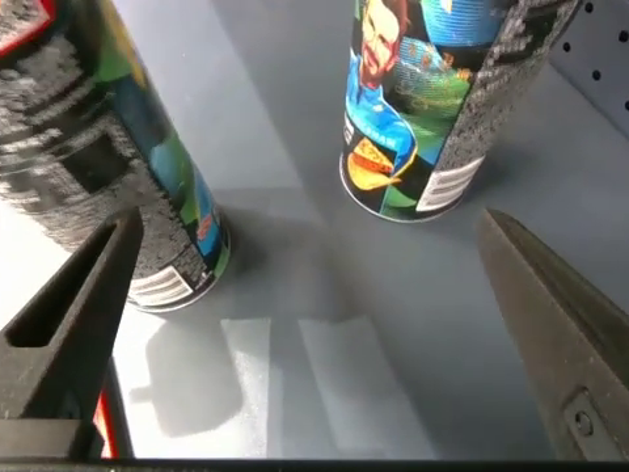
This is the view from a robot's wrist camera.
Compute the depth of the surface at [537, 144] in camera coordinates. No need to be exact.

Around 245 mm.

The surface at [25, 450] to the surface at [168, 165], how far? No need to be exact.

Around 94 mm.

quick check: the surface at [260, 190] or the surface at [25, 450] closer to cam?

The surface at [25, 450].

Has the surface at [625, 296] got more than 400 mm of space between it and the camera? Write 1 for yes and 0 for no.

0

